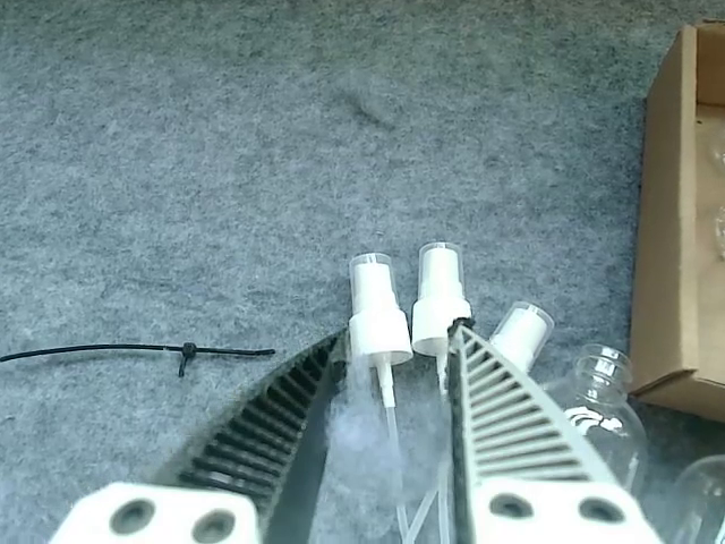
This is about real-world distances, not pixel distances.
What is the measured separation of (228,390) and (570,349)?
0.437ft

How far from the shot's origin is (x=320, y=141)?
0.246 metres

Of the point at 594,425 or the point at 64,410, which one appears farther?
the point at 64,410

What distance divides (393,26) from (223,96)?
9.7cm

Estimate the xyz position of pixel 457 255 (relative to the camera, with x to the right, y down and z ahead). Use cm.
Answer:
(3.8, -0.6, 20.4)

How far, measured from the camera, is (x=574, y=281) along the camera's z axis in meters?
0.209

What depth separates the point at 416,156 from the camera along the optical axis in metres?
0.239

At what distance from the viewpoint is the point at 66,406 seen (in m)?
0.200

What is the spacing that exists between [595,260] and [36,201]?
0.829 ft

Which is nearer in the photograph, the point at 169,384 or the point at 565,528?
the point at 565,528

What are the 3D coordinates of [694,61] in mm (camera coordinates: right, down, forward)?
(131, -82, 201)

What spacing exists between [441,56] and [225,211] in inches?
5.32

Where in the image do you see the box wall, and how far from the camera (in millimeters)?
(680,228), 172 millimeters

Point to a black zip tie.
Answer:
(189, 349)

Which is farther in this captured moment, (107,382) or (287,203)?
(287,203)

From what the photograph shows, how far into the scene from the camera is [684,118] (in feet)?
0.622

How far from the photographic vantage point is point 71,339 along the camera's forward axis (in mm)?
212

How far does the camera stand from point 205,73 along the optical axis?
268 millimetres

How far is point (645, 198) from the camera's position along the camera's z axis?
213 millimetres
